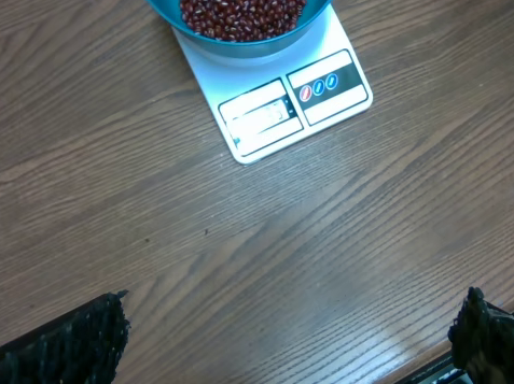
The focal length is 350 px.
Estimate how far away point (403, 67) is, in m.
0.370
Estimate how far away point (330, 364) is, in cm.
34.5
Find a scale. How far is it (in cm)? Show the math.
Location: (286, 94)
Edge pixels: (205, 99), (345, 34)
Size in the image = √((345 − 205)² + (99 − 34)²) = 154 px
Real size ≈ 15.2 cm
Depth = focal length × real size / size in the image = 350 × 15.2 / 154 = 34.5 cm
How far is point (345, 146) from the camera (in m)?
0.361
